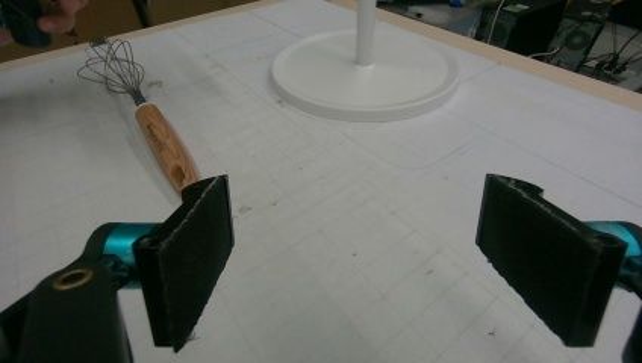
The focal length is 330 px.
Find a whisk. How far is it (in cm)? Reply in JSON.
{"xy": [112, 70], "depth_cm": 40.8}
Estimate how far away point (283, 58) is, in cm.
38.6
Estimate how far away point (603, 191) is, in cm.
22.6
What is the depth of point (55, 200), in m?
0.244
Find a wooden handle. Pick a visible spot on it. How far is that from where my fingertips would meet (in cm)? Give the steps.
Where the fingertips would meet: at (346, 200), depth ≈ 11.2 cm
Wooden handle: at (173, 158), depth ≈ 24.6 cm
Ahead = object depth - fingertip depth = 24.6 - 11.2 = 13.4 cm
Right of the fingertips ≈ -11.9 cm
Down from the fingertips ≈ -2.4 cm
Total distance = √(ahead² + right² + down²) = √(13.4² + (-11.9)² + (-2.4)²) = 18.1 cm
